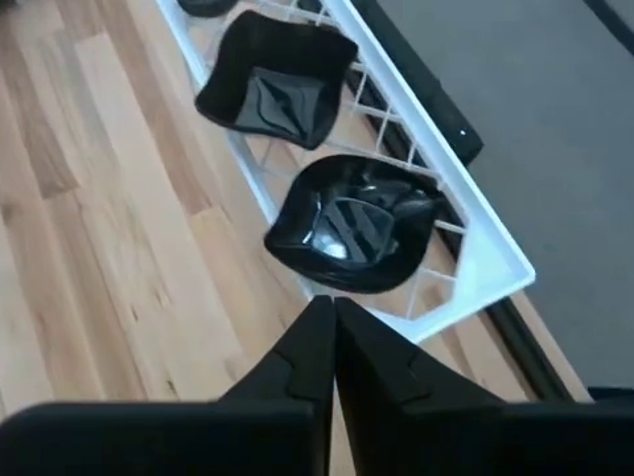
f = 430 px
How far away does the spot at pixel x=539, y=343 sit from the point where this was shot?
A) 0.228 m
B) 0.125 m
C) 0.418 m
C
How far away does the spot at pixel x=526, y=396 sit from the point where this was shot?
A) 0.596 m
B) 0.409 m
B
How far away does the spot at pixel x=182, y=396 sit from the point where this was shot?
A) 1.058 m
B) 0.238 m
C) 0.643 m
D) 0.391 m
D
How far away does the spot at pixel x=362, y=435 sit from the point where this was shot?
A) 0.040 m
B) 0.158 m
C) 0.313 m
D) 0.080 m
D
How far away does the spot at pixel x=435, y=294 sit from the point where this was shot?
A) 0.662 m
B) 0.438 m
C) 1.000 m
B
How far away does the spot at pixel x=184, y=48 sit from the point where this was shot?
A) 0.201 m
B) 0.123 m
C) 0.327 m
C
